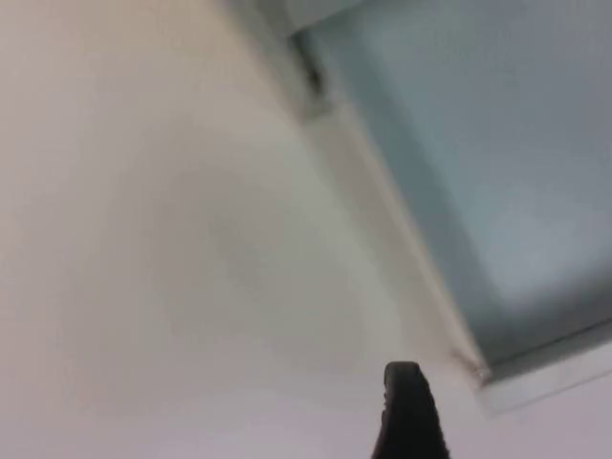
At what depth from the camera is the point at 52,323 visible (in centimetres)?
34.1

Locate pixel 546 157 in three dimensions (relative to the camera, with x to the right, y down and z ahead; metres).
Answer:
(0.124, -0.044, 0.310)

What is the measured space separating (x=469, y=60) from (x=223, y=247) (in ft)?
0.556

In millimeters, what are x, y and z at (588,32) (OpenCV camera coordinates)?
(147, -109, 312)

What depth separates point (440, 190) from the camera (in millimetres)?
315

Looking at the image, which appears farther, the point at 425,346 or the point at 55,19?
the point at 55,19

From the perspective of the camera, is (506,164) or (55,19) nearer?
(506,164)

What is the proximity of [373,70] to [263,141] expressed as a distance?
73mm

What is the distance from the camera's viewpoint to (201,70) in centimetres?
35.2

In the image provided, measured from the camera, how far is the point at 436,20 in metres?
0.321

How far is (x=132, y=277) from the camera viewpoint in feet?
1.111

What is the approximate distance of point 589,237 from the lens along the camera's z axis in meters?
0.303

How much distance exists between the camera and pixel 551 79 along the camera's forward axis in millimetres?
313

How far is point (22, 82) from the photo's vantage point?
0.370 meters

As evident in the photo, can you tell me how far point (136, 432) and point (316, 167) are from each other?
0.580 ft

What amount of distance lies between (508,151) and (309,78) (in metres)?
0.113

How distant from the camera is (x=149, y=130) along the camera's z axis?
35.1 centimetres

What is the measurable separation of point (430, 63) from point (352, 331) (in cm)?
15.1

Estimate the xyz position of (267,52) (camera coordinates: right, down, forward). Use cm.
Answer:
(-1.7, -7.7, 24.2)

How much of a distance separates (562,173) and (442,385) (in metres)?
0.127
